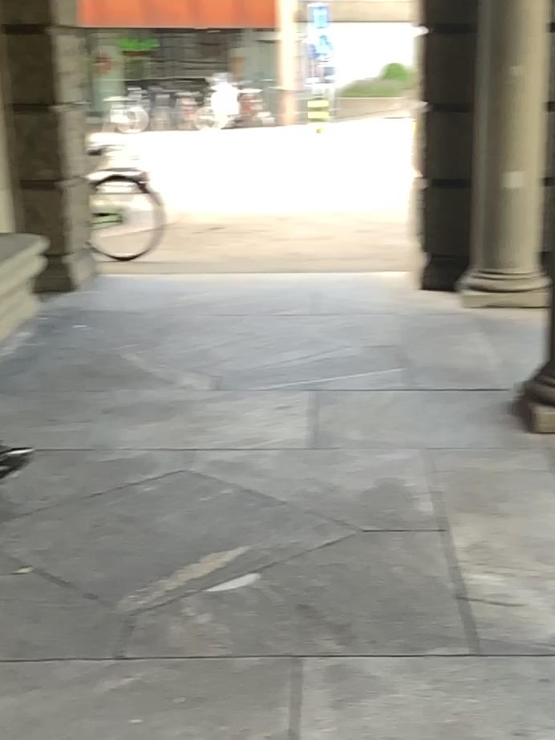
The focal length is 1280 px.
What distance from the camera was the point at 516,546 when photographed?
4.21 meters

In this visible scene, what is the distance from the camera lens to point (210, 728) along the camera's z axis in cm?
310

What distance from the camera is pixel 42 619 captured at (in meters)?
3.75

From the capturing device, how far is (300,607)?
3.76 metres

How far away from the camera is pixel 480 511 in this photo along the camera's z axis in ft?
14.9

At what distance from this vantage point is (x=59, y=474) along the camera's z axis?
4972 millimetres
